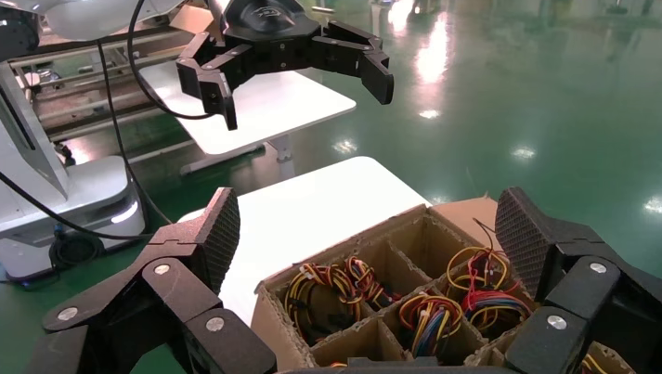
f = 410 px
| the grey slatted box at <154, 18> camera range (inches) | Not found. |
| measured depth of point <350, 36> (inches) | 12.8 |
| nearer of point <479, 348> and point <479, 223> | point <479, 348> |
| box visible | YES. |
